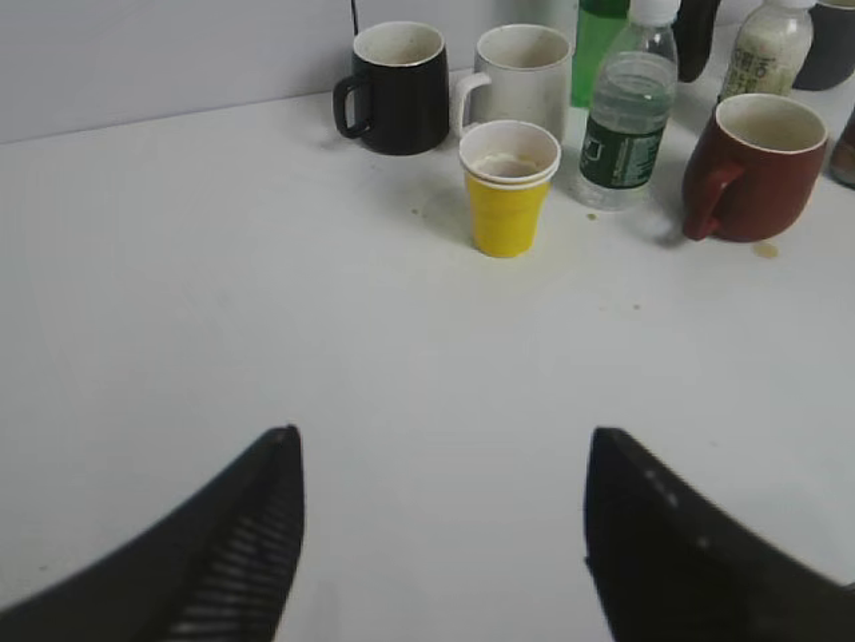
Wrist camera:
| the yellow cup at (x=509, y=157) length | 100 mm |
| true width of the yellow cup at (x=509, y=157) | 56 mm |
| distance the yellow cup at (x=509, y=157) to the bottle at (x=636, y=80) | 103 mm |
